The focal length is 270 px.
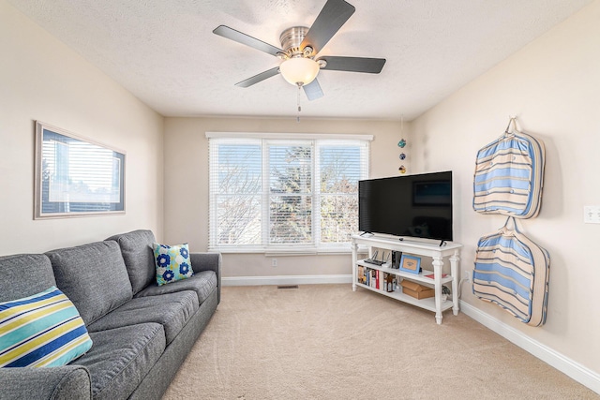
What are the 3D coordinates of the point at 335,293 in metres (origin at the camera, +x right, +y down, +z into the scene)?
(0.47, 1.25, 3.55)

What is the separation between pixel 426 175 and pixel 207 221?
2.96 metres

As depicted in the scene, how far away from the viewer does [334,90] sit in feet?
9.82

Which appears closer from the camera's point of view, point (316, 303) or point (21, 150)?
point (21, 150)

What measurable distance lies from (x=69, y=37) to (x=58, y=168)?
39.4 inches

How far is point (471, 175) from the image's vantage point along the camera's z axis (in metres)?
2.83

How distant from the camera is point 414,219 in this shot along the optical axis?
312 cm

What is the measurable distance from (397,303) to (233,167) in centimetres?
287

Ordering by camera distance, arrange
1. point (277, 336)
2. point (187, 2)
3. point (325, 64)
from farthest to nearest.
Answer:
point (277, 336)
point (325, 64)
point (187, 2)

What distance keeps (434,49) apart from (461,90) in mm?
1031

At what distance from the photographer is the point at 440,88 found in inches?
116

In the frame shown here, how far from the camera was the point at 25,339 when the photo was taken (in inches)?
46.3

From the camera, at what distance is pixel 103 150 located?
8.33ft

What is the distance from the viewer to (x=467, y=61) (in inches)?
94.5

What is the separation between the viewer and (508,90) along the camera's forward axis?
93.7 inches

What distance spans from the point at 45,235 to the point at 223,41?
1969mm

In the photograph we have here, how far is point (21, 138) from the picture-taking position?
5.79 ft

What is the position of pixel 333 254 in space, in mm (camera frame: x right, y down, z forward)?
(500, 818, 3996)

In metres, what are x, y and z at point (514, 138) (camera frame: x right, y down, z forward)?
(1.78, -0.51, 2.20)

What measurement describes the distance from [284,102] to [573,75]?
102 inches

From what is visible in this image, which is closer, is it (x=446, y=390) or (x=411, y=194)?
(x=446, y=390)

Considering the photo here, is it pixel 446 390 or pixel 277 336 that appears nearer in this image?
pixel 446 390

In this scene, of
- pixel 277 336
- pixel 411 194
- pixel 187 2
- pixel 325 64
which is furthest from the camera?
pixel 411 194
